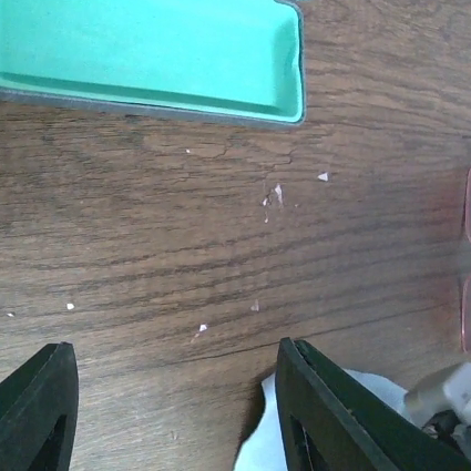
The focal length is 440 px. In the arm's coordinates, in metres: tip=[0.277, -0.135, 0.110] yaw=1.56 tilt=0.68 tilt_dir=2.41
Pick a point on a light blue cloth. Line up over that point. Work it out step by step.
Light blue cloth: pixel (263, 449)
Spot straight below the gripper: (65, 303)
Gap right in the image ≈ 0.106 m
Gap up in the image ≈ -0.087 m
Image right, in the arm's axes = (cos(yaw), sin(yaw)) = (cos(1.56), sin(1.56)) = (0.011, 1.000)
Image up, in the arm's axes = (-sin(yaw), cos(yaw)) = (-1.000, 0.011)
Move = gap right × image right + gap up × image up = 0.106 × (0.011, 1.000) + (-0.087) × (-1.000, 0.011) = (0.088, 0.105) m
Goal = tip + move = (0.277, -0.135) + (0.088, 0.105) = (0.365, -0.030) m
Length of the move = √(0.088² + 0.105²) = 0.137 m
Lined up to begin with (within 0.02 m)? 0.137 ≥ 0.02, so no
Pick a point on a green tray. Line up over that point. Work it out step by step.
Green tray: pixel (140, 27)
Spot straight below the gripper: (65, 303)
Gap right in the image ≈ 0.033 m
Gap up in the image ≈ 0.126 m
Image right, in the arm's axes = (cos(yaw), sin(yaw)) = (cos(1.56), sin(1.56)) = (0.011, 1.000)
Image up, in the arm's axes = (-sin(yaw), cos(yaw)) = (-1.000, 0.011)
Move = gap right × image right + gap up × image up = 0.033 × (0.011, 1.000) + 0.126 × (-1.000, 0.011) = (-0.126, 0.034) m
Goal = tip + move = (0.277, -0.135) + (-0.126, 0.034) = (0.151, -0.101) m
Length of the move = √((-0.126)² + 0.034²) = 0.131 m
Lined up to begin with (within 0.02 m)? 0.131 ≥ 0.02, so no
